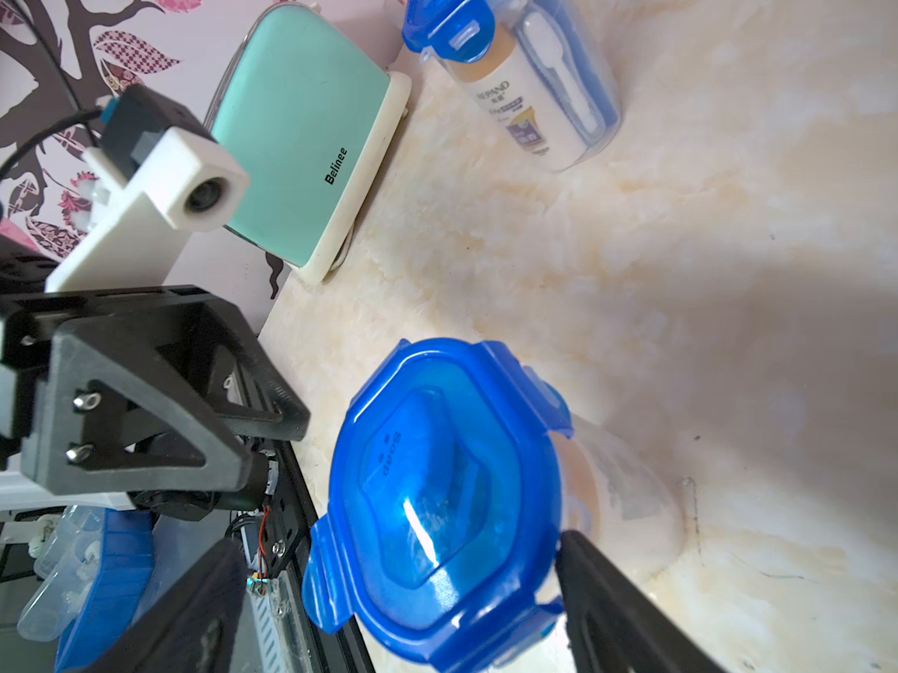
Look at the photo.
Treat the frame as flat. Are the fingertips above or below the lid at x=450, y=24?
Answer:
below
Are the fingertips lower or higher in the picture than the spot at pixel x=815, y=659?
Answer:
higher
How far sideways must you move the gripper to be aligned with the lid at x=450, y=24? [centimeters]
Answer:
2.5 centimeters to the right
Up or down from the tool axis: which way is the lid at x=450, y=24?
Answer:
up
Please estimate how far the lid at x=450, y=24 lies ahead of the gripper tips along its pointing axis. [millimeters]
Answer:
189 millimeters
